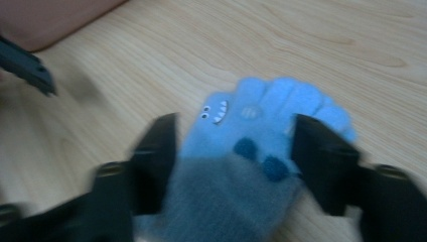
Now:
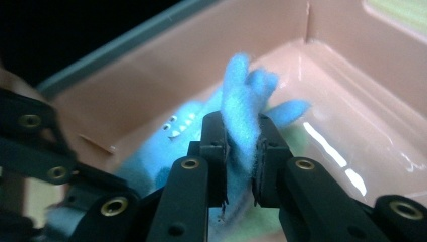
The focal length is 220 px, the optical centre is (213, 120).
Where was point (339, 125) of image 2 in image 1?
out of view
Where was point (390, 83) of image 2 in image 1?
out of view
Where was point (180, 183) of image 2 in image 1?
on the gripper
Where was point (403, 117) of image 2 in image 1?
out of view
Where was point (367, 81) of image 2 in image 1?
out of view
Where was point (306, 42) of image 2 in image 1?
out of view
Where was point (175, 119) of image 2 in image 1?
moved
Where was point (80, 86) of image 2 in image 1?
out of view
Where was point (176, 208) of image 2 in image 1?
on the gripper
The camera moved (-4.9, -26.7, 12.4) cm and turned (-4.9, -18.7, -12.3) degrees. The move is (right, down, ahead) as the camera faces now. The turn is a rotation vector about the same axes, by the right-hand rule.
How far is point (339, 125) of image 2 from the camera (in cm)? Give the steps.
In image 1: out of view, so can't triangulate
Estimated depth ≈ 17.3 cm
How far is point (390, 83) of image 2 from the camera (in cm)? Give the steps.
In image 1: out of view, so can't triangulate
Estimated depth ≈ 16.8 cm
